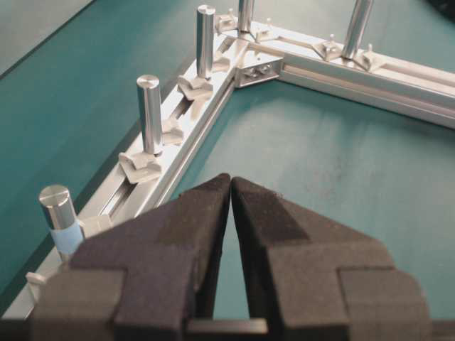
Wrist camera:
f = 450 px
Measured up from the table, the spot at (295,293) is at 7 in.
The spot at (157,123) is 2 in above the table.
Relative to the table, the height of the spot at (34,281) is 1 in.
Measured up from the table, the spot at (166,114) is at 1 in.
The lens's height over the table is 9 in.
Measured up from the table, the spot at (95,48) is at 0 in.
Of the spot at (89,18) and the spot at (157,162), the spot at (157,162) is higher.
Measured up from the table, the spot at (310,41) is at 1 in.
